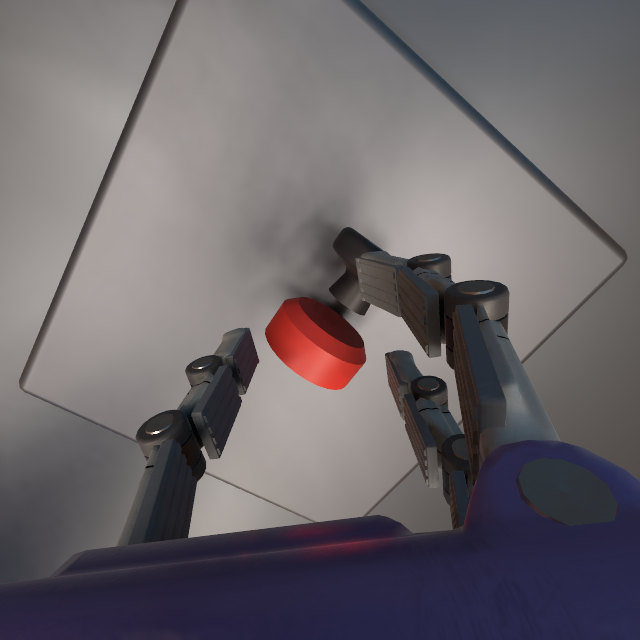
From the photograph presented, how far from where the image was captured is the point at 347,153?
0.180 metres

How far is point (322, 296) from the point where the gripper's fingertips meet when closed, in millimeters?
71

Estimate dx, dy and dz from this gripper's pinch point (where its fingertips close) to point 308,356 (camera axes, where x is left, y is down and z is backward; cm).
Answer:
(0.4, 0.3, -0.8)

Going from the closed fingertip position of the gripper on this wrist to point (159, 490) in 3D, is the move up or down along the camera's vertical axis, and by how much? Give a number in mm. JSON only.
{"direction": "down", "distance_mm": 26}

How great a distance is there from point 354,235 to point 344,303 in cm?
3.4

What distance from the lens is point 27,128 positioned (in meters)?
0.186

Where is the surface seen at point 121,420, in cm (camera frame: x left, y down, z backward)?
(14.9, 7.5, -24.2)

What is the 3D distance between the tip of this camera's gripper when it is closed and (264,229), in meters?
0.089

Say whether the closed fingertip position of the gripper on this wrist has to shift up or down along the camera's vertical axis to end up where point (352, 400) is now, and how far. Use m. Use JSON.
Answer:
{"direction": "down", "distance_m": 0.046}

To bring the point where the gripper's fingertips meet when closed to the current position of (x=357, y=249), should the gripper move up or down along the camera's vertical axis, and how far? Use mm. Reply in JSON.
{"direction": "up", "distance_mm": 46}

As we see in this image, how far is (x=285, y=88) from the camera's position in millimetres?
168

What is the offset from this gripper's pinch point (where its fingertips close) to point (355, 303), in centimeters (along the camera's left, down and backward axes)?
(-1.9, -2.3, -1.5)

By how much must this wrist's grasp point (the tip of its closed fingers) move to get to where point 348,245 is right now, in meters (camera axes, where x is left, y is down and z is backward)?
(-0.015, -0.049, -0.002)

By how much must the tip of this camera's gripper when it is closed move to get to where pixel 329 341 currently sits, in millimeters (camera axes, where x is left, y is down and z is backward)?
(-6, -4, -9)

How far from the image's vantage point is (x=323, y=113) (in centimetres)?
17.2

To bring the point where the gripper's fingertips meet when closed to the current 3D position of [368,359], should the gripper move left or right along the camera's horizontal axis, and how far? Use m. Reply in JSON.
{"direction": "right", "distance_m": 0.036}

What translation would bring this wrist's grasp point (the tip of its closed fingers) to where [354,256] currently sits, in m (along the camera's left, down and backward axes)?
(-0.017, -0.043, 0.001)

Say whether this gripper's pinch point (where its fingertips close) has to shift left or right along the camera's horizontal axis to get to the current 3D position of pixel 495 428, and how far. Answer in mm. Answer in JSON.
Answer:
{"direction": "right", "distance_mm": 27}
